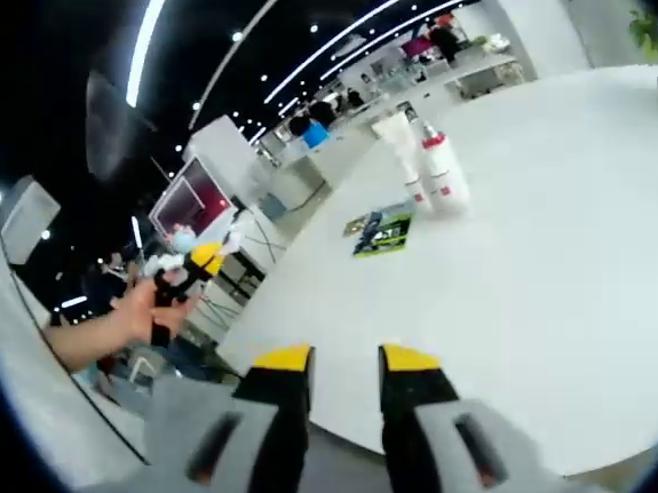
Depth-wise, the point at (540, 244) or the green leaflet located at (380, 232): which comes first?
[a] the point at (540, 244)
[b] the green leaflet located at (380, 232)
a
Is the point at (374, 245) nearer to the camera than the skincare bottles located at (428, 168), or the other way round?
[a] the point at (374, 245)
[b] the skincare bottles located at (428, 168)
b
Looking at this photo, would you say the point at (510, 150) is nearer to the camera than the point at (161, 332)?
[a] No
[b] Yes
a
How far into the scene is the point at (426, 58), counting from the camera?
[a] 1079 centimeters
[b] 321 centimeters
[c] 589 centimeters
b
From the camera's point of view, is the point at (446, 304) or the point at (492, 382) farther away?
[a] the point at (492, 382)
[b] the point at (446, 304)
b
